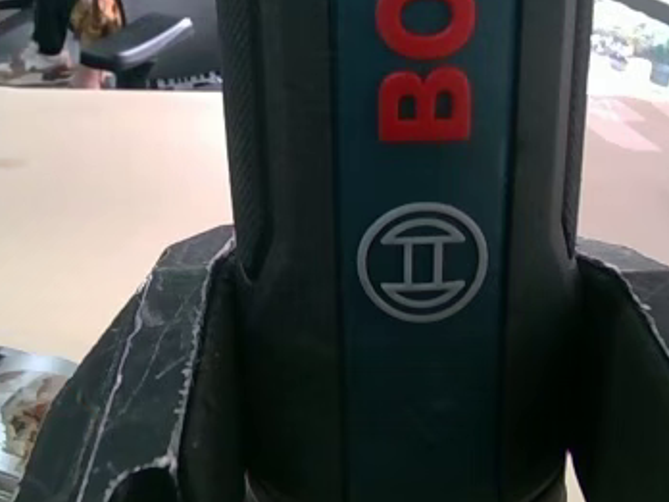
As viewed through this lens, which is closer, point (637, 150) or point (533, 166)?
point (533, 166)

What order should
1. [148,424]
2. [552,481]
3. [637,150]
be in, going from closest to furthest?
[148,424] → [552,481] → [637,150]

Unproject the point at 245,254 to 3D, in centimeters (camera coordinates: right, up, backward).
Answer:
(-0.9, 0.0, -7.4)

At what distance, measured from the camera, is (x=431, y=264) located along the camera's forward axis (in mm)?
67

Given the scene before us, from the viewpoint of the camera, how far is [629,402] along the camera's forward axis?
2.74 inches

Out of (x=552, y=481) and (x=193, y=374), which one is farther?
(x=552, y=481)

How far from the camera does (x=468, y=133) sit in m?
0.06

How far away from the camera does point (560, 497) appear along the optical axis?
88 mm

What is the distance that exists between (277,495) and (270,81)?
0.147 ft

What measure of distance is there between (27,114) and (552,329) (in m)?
0.61

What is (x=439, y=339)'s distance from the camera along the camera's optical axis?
0.07 meters

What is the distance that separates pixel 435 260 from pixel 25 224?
18.30 inches

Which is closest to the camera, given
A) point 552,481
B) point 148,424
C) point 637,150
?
point 148,424

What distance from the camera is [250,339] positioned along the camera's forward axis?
77 millimetres

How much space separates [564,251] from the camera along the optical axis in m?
0.07

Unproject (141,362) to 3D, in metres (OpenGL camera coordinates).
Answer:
(-0.016, -0.009, -0.064)

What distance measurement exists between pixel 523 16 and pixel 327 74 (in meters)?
0.02

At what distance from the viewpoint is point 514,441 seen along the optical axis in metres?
0.08

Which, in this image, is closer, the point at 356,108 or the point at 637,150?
the point at 356,108

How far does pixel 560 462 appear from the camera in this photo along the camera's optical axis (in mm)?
84

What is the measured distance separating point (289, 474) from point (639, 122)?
77.6 centimetres

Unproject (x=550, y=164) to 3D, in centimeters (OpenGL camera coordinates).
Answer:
(1.9, 0.8, -6.6)
